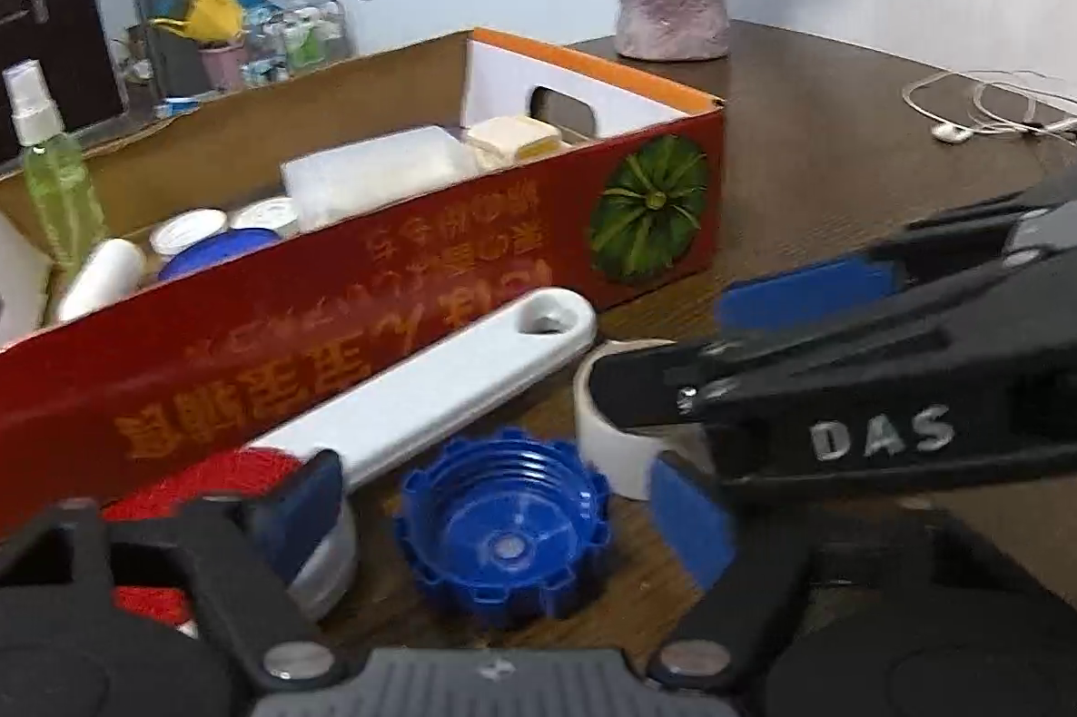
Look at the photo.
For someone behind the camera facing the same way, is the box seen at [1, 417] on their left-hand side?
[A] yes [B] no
A
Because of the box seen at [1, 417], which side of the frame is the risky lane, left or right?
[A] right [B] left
B
